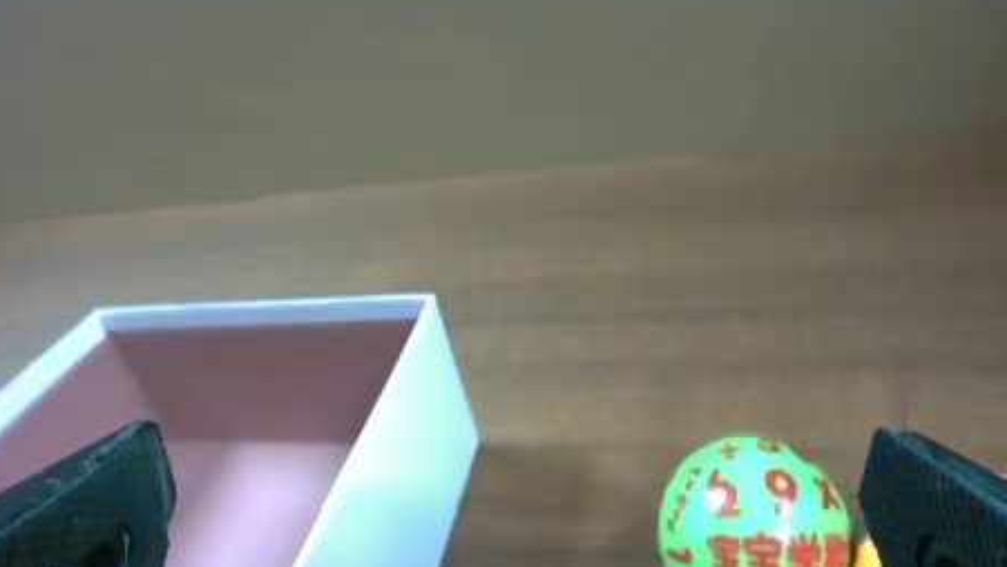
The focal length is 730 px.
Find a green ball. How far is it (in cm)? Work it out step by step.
Location: (753, 521)
Edge pixels: (659, 516), (847, 516)
Size in pixels = 847 − 659 = 188 px
True size ≈ 6.1 cm
Depth = focal length × true size / size in pixels = 730 × 6.1 / 188 = 23.7 cm
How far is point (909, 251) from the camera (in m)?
0.44
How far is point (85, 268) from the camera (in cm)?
64.7
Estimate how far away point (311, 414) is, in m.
0.37
